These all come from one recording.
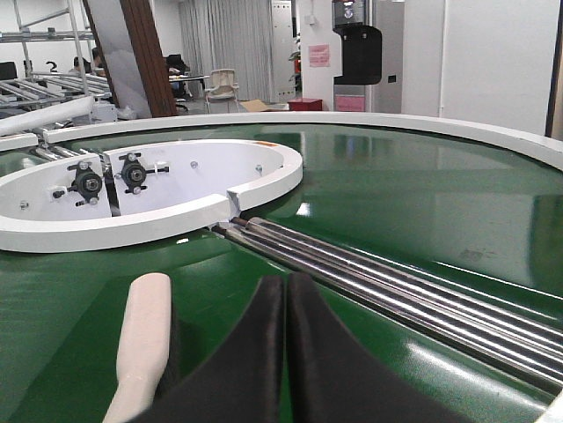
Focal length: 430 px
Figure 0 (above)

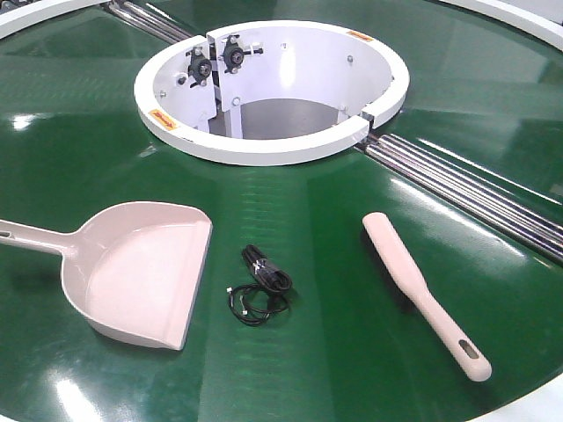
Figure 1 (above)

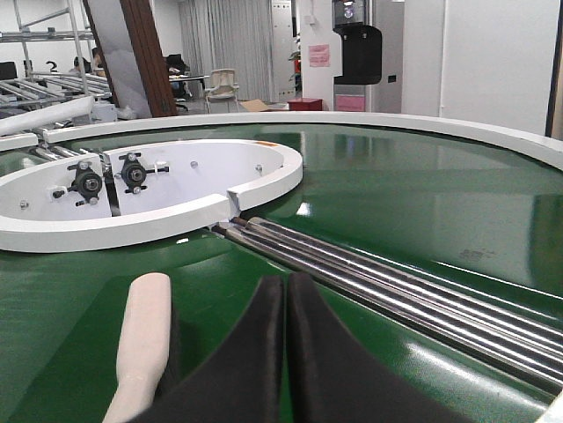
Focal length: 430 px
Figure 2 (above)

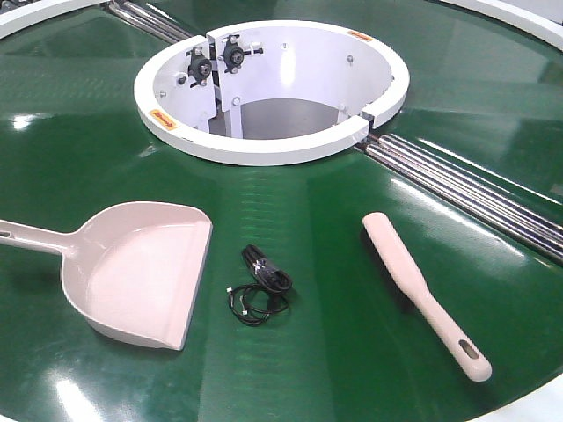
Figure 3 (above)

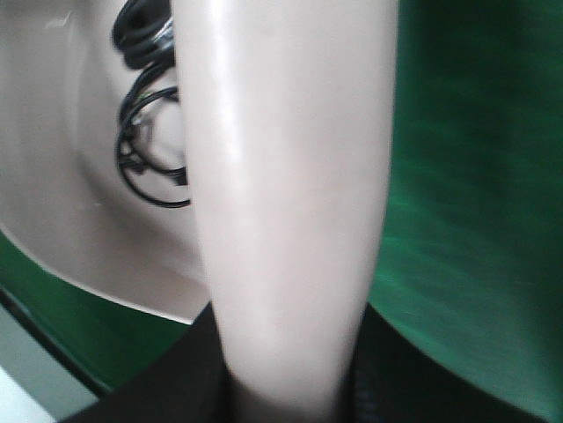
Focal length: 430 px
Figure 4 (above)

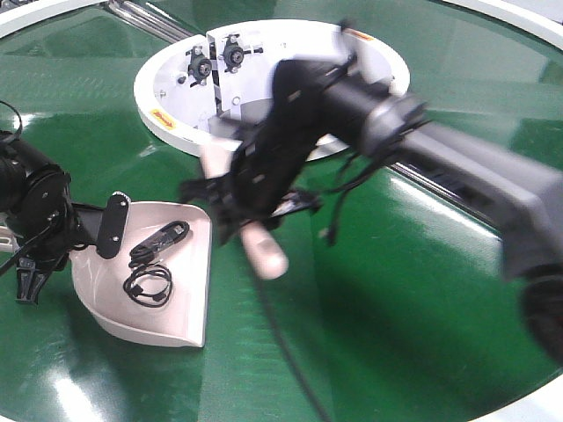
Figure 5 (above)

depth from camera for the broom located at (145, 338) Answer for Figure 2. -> 32.5 centimetres
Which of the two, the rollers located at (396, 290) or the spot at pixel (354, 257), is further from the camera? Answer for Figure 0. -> the spot at pixel (354, 257)
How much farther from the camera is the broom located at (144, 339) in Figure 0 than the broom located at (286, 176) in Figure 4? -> 25.3 centimetres
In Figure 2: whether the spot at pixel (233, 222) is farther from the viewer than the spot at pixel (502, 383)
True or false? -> true
